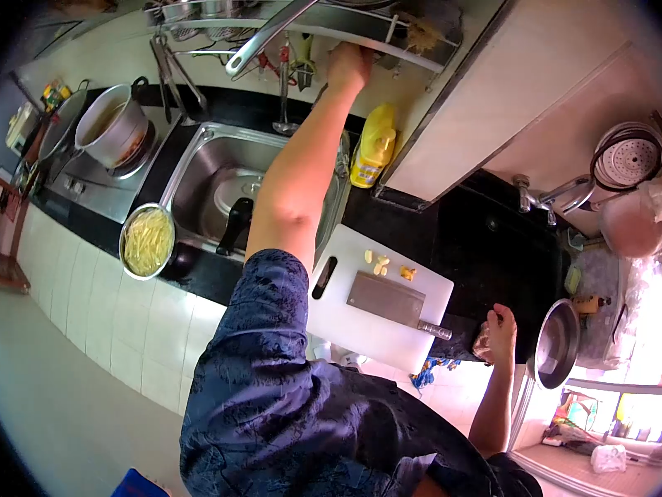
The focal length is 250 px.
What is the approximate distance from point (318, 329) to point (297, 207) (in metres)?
0.372

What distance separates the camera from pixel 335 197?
27.18 inches

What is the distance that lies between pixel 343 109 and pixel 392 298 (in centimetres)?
44.3

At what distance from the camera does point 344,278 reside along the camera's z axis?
61.5 centimetres

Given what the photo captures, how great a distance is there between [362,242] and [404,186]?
0.566ft

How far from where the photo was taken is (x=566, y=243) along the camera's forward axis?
706 millimetres

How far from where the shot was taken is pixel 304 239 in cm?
29.0

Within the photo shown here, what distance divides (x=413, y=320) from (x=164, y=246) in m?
0.644

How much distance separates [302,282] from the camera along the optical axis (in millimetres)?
245

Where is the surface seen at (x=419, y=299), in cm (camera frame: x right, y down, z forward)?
(22.2, 12.9, 60.6)

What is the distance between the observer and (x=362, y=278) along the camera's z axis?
2.001 feet

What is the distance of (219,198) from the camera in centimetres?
72.1

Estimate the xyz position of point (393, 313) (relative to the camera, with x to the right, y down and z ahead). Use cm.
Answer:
(15.2, 15.9, 59.5)

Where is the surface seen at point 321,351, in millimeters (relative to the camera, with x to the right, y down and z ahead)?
(-54, 517, 1205)

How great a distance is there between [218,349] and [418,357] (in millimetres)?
551

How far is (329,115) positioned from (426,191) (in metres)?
0.342

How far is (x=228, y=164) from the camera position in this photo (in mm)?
840

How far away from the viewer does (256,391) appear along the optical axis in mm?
144
